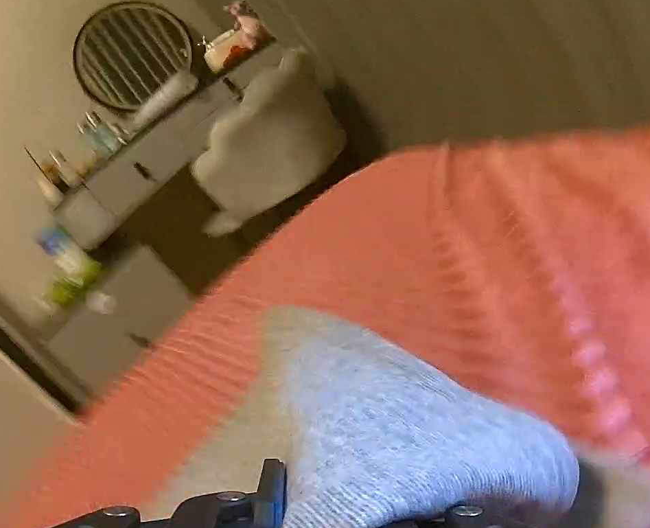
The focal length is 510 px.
(1) How far back from the lens is pixel (467,311)?
Solution: 0.28 m.
(2) How far off is pixel (178,156) from whoever took this picture?
Solution: 1.41 m.
(3) Estimate the distance between the camera and pixel (221,248).
Solution: 1.53 m.
(4) Pixel (94,34) is less than 3.7 m from camera, true? Write 1 for yes and 0 for no.
Solution: 1
(5) how far away is pixel (445,315) from the camera in this shot
Solution: 0.29 m.
